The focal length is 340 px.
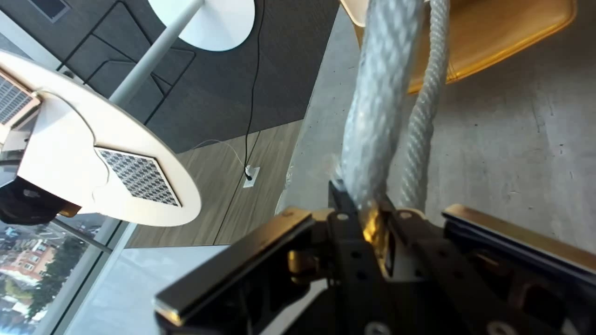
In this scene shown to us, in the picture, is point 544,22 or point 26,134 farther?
point 26,134

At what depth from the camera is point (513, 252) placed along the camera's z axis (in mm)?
108

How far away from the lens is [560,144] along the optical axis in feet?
1.926

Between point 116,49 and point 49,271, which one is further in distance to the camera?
point 49,271

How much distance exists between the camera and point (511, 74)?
0.725m

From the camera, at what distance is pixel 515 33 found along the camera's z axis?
1.758 ft

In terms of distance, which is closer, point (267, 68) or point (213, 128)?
point (267, 68)

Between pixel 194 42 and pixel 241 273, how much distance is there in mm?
2062

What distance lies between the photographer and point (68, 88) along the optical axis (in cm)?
80.1

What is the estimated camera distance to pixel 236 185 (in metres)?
2.170

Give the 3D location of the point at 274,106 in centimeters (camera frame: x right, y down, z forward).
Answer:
(-14.7, -39.3, 216.9)

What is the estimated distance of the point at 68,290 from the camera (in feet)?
8.627

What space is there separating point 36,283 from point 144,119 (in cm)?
143.6

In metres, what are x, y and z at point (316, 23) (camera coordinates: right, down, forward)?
(0.096, -0.701, 1.654)

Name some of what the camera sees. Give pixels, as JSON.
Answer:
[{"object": "twisted strand", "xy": [421, 139]}, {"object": "thick pale rope", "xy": [380, 102]}]

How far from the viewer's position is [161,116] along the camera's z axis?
2.565 metres

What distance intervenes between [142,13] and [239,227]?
1305 mm

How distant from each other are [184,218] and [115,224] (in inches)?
74.04
